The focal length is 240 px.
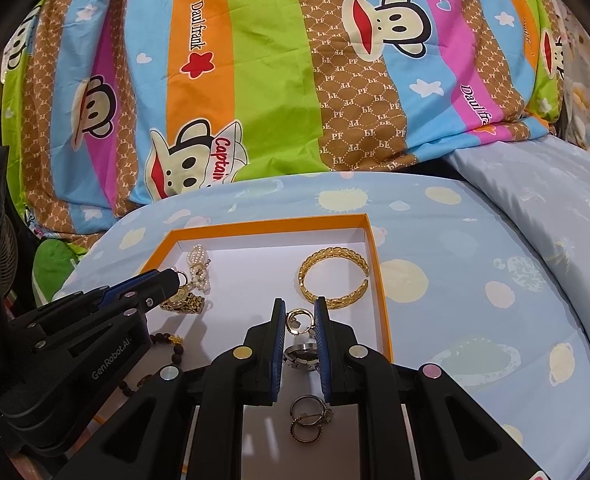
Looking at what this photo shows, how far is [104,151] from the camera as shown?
433 millimetres

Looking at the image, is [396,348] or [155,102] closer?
[396,348]

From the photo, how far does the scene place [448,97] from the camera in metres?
0.31

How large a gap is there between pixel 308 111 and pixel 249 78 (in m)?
0.13

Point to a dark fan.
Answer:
[4,250]

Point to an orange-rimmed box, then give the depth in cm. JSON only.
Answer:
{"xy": [268, 223], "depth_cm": 21.9}

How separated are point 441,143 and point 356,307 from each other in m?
0.32

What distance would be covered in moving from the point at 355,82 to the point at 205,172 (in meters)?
0.31

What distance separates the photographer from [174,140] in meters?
0.37

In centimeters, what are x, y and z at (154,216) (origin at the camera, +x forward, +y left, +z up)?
(34.2, 22.9, 3.9)

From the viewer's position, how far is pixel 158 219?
331mm

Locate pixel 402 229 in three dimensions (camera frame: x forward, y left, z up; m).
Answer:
(0.223, -0.107, 0.011)

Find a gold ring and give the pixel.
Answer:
(289, 319)

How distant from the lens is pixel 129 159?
43.7cm

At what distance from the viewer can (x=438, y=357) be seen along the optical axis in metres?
0.12

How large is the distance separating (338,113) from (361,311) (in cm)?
33.1

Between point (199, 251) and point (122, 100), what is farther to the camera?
point (122, 100)

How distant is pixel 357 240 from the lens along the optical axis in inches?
8.15

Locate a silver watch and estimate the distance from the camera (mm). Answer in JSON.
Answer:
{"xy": [299, 354], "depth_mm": 122}

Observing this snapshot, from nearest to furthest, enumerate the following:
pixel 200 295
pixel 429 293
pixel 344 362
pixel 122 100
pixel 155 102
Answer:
1. pixel 344 362
2. pixel 429 293
3. pixel 200 295
4. pixel 155 102
5. pixel 122 100

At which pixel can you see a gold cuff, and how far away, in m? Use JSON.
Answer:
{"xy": [340, 301], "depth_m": 0.164}

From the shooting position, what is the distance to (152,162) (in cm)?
38.5
